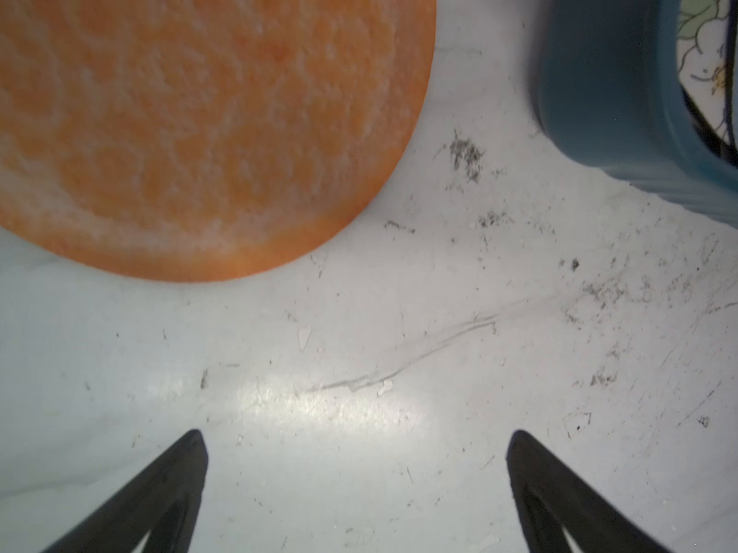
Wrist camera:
The orange coaster at (166,134): more than 220 mm from the lens or not? Write 1 for yes and 0 for no. Answer: 0
The table at (405,335) — depth (mm)? Use a full sentence. Answer: In camera coordinates, the table at (405,335) has a depth of 174 mm.
Checking: how far is the table at (405,335) from the orange coaster at (166,134) (mm)? Use a full sentence. Answer: The table at (405,335) and the orange coaster at (166,134) are 141 mm apart.
Depth of the surface at (437,54) from the viewer (mm)? Use a full sentence. Answer: From the lens, the surface at (437,54) is about 149 mm away.
